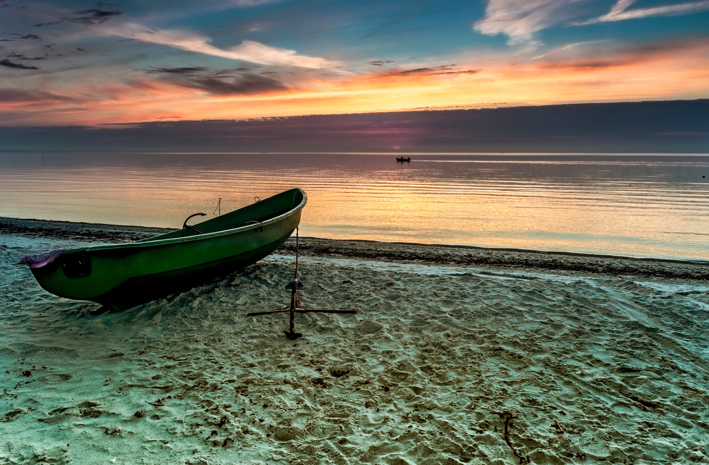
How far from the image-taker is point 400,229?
59.3 ft

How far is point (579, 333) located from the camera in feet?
20.9

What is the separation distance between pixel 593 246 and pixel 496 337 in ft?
35.7

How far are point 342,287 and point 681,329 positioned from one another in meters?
5.80

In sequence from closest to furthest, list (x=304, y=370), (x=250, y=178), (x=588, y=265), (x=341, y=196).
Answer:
(x=304, y=370)
(x=588, y=265)
(x=341, y=196)
(x=250, y=178)

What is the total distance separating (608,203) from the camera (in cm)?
2527

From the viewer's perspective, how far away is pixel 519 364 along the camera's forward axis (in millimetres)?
5484

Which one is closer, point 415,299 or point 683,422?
point 683,422

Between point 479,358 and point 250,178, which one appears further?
point 250,178

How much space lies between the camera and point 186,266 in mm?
7211

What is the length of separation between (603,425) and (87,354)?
21.0ft

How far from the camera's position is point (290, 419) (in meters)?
4.33

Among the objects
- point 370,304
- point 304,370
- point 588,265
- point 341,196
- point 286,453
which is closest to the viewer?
point 286,453

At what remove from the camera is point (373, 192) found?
3306cm

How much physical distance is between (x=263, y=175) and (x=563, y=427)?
51083mm

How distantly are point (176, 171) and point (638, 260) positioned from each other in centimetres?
5883

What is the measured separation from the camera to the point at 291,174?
55781 millimetres

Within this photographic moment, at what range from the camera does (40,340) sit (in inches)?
240

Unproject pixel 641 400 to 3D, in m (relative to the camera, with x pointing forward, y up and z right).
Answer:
(4.67, -1.88, 3.21)

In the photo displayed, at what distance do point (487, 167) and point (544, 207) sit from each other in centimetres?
5732

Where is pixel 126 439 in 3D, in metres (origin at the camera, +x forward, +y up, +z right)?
(3.95, -1.96, -2.17)

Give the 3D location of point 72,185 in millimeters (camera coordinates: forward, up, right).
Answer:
(35375, 3975, -23994)

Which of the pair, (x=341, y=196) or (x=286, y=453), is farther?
(x=341, y=196)
